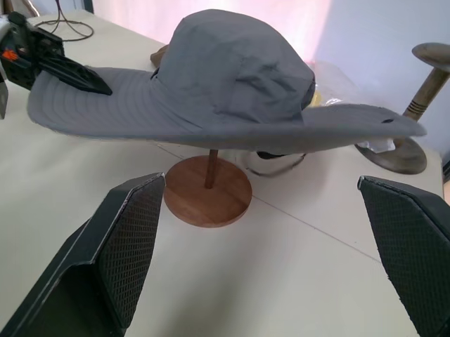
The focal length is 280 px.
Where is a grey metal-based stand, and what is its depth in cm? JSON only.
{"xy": [414, 105], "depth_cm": 48.4}
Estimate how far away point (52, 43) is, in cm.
31.9
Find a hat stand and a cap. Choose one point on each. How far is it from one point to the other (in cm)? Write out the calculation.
Hat stand: pixel (207, 199), depth: about 39.2 cm
Cap: pixel (232, 78), depth: about 24.2 cm
Gap across the image: about 12.6 cm
Depth gap = 39.2 - 24.2 = 15.0 cm
Distance = sqrt(gap across the image^2 + depth gap^2) = sqrt(12.6^2 + 15.0^2) = 19.6 cm
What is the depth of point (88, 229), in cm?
6.4
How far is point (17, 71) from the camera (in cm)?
31.0
